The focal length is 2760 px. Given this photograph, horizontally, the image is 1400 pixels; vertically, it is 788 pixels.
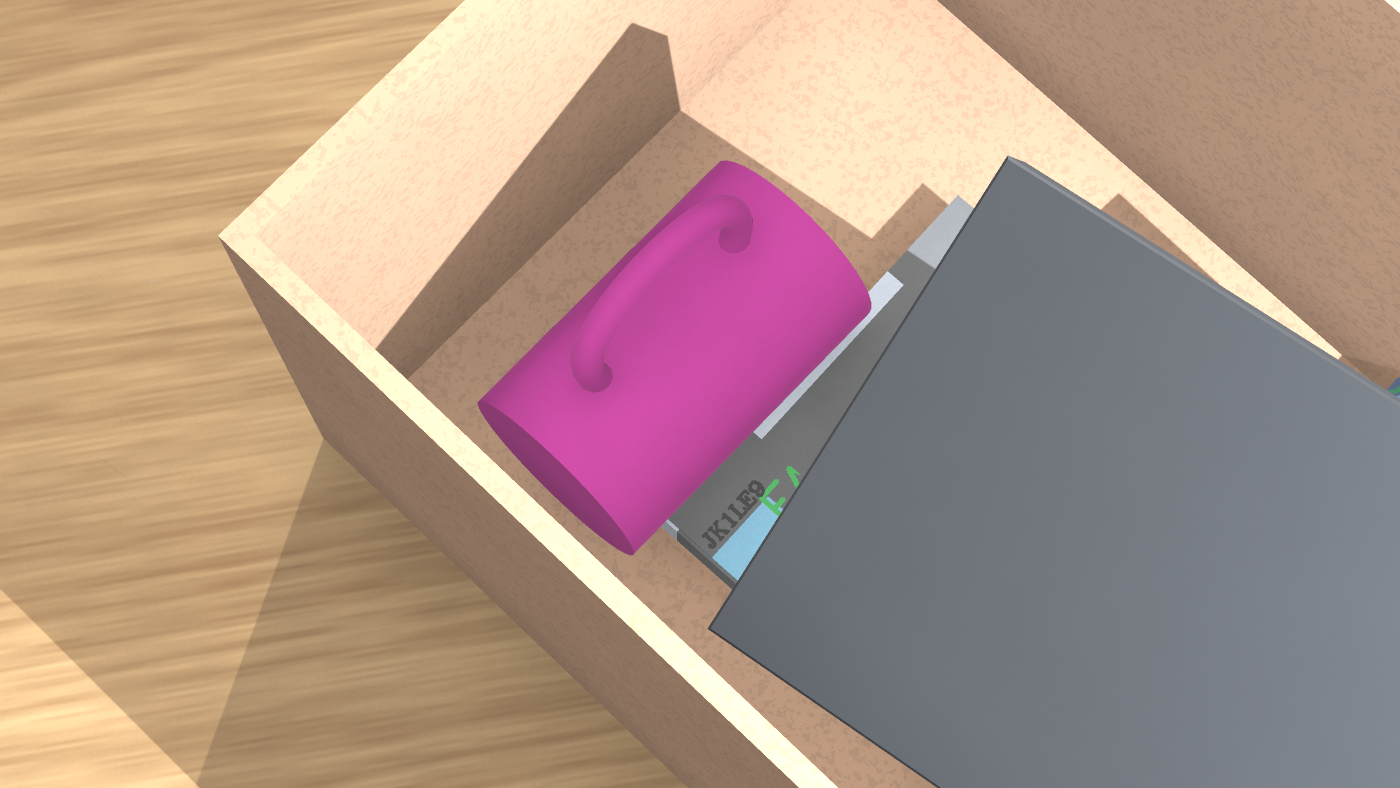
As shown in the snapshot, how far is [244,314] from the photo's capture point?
920 mm

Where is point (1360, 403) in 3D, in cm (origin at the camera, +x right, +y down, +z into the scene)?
(16.4, 0.2, 68.4)

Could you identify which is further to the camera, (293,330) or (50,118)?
(50,118)

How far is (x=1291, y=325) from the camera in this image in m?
0.920

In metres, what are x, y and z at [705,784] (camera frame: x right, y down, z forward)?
(0.002, 0.118, 0.831)

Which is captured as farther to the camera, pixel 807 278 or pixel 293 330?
pixel 807 278

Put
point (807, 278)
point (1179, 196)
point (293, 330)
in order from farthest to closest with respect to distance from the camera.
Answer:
point (1179, 196), point (807, 278), point (293, 330)

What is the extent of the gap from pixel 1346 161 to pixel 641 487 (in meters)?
0.231

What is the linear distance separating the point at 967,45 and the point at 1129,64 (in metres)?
0.089

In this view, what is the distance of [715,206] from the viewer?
0.826 metres

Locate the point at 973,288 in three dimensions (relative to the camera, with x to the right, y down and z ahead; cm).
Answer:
(7.0, -2.7, 70.8)

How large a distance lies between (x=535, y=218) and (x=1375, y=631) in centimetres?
32.4

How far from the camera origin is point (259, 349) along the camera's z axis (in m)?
0.917

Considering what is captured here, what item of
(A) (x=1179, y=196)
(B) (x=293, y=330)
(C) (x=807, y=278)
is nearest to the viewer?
(B) (x=293, y=330)

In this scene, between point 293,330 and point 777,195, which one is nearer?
point 293,330

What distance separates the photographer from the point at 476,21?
28.03 inches

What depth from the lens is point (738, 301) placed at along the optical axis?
850 millimetres

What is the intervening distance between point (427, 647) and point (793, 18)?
0.814ft

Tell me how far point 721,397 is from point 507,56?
0.148m

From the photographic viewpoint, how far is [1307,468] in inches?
27.08

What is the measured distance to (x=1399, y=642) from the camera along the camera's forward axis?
0.683 m

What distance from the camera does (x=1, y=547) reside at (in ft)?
2.952

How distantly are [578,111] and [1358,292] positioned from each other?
0.252 m
